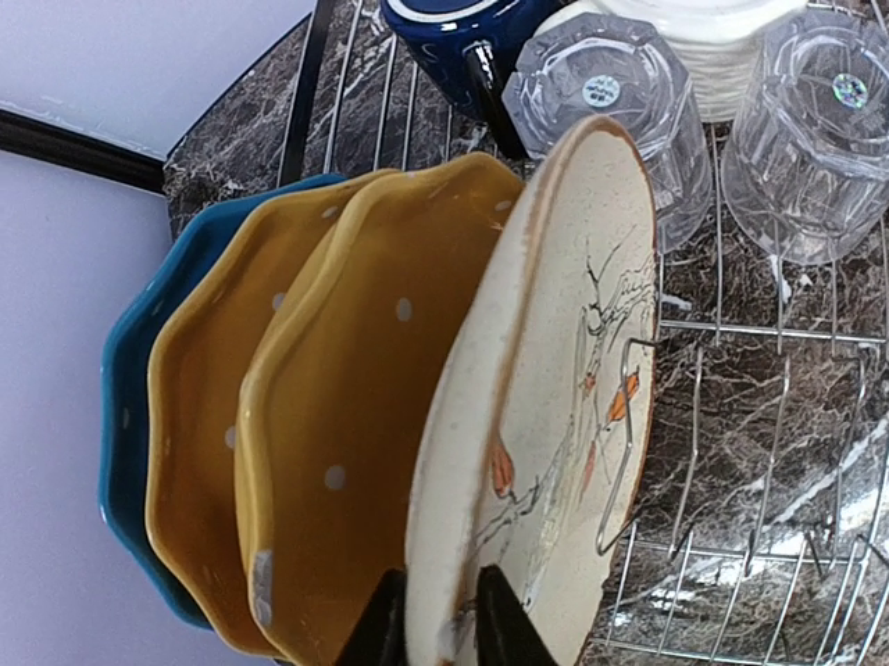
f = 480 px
Query: Suppose the photo fades out column by column, beginning on the right. Is the blue plate at pixel (211, 229) gone before the middle of the picture?
Result: no
Query: Someone directly behind the camera, looking where it looks, wants to face the blue plate at pixel (211, 229). Should they turn left or right?
Result: left
